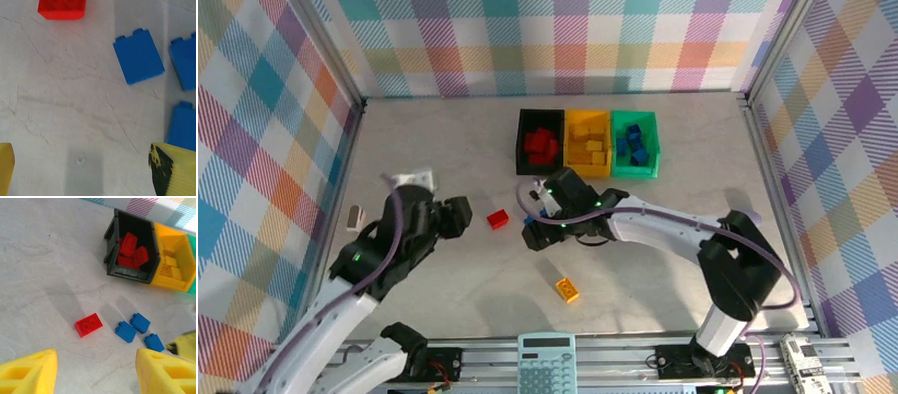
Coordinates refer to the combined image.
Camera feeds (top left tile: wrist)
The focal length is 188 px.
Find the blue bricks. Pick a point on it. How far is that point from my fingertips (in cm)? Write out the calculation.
Where the fingertips would meet: pixel (81, 152), depth: about 9.3 cm
Blue bricks: pixel (137, 55), depth: about 15.6 cm
Ahead = object depth - fingertip depth = 15.6 - 9.3 = 6.3 cm
Right of the fingertips: about 4.8 cm
Down from the fingertips: about -5.7 cm
Total distance = sqrt(ahead^2 + right^2 + down^2) = sqrt(6.3^2 + 4.8^2 + (-5.7)^2) = 9.8 cm
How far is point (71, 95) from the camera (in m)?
0.189
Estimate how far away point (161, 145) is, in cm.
8.4
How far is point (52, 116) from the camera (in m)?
0.193
